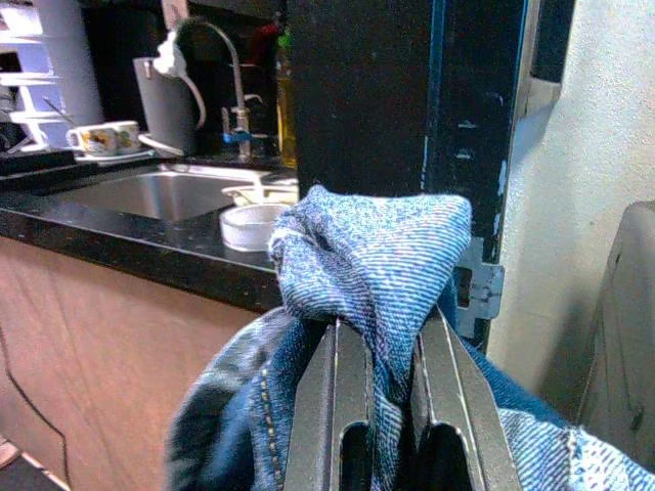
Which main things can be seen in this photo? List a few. Denim fabric, gripper, sink, faucet, mugs, countertop
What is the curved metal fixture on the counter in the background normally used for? Dispensing water
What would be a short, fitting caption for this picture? Gripper holding denim near a kitchen counter
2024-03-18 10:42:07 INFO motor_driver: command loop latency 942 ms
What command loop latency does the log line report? 942 ms
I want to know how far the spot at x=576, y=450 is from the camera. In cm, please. about 7.6 cm
